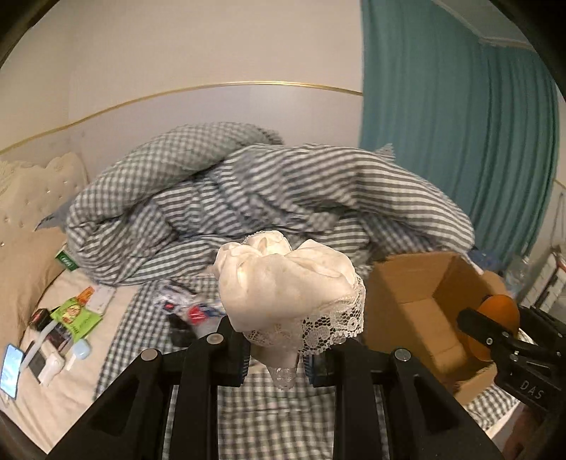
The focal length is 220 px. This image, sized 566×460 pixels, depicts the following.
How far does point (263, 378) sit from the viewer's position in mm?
335

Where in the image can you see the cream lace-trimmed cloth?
(289, 282)

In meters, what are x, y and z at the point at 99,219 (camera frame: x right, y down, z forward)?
(-0.410, -0.053, 0.387)

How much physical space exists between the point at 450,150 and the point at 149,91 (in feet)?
7.909

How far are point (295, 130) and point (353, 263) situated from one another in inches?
38.68

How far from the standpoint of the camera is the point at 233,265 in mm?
82

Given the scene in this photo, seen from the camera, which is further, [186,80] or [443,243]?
[186,80]

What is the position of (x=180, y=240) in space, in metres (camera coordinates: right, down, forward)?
(-0.281, -0.007, 0.609)

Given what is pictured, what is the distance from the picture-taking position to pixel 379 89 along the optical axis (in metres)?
1.089

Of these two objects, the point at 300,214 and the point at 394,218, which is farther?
the point at 300,214

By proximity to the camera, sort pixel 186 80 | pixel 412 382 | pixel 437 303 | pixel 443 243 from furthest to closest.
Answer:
pixel 186 80
pixel 437 303
pixel 443 243
pixel 412 382

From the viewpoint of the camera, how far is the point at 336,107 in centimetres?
113.1

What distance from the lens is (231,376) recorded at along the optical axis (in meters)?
0.065

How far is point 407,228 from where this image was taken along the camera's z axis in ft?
1.468

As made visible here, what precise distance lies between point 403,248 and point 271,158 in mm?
381

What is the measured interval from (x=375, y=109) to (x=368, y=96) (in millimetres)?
107

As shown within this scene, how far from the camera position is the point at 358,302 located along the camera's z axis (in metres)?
0.077

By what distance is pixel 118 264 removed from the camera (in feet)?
1.497
